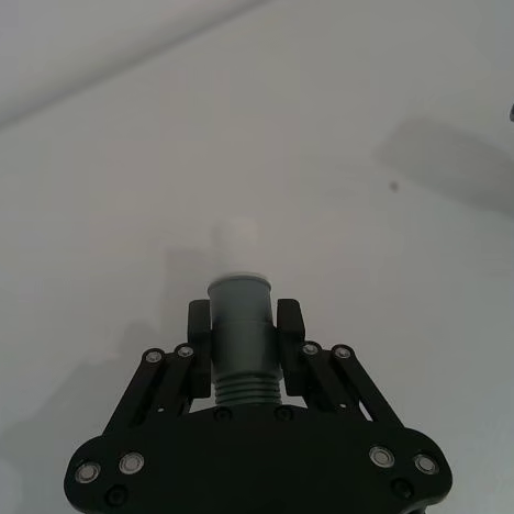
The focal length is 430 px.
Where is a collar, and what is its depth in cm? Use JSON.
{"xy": [241, 302], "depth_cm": 16.3}
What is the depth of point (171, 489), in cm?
9.3
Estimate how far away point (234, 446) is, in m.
0.101
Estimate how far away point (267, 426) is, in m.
0.107
